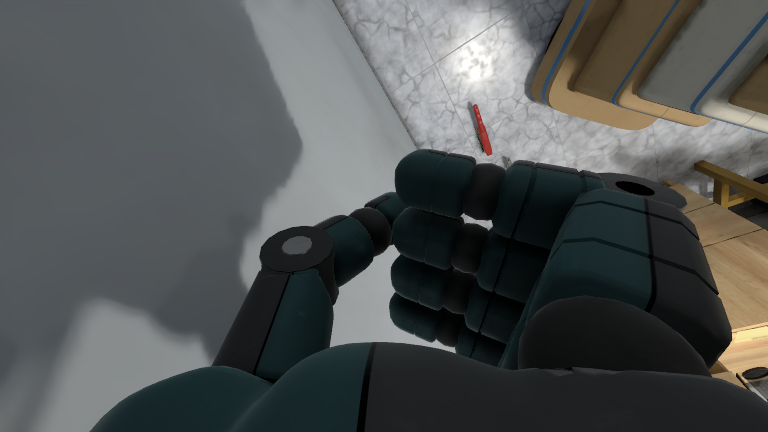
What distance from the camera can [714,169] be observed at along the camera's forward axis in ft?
4.45

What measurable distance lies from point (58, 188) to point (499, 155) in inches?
62.24

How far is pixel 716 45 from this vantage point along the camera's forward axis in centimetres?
66.3

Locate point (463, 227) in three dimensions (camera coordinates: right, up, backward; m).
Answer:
(0.035, -0.005, -0.118)

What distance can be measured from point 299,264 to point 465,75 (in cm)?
139.8

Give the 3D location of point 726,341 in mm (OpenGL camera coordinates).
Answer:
(54, -20, -43)

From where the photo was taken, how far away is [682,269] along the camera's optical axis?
2.07 inches

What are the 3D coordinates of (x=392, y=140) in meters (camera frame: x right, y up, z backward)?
(0.029, 0.256, -0.917)

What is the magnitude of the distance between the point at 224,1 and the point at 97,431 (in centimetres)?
45.6

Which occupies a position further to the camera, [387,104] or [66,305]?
[387,104]

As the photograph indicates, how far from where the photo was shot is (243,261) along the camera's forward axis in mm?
203

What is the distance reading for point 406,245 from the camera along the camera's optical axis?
4.88 inches

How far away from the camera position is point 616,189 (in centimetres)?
8.3

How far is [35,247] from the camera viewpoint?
116mm

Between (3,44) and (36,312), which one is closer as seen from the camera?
(36,312)

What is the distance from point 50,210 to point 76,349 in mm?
64

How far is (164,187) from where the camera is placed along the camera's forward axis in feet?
0.57

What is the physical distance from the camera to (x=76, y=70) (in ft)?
0.52

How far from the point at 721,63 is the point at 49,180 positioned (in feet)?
3.77

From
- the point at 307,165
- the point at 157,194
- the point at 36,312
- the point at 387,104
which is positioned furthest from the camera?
the point at 387,104

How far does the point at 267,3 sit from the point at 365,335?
0.55 meters

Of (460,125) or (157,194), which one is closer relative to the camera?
(157,194)

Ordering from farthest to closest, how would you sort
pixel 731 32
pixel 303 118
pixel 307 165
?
pixel 731 32
pixel 303 118
pixel 307 165
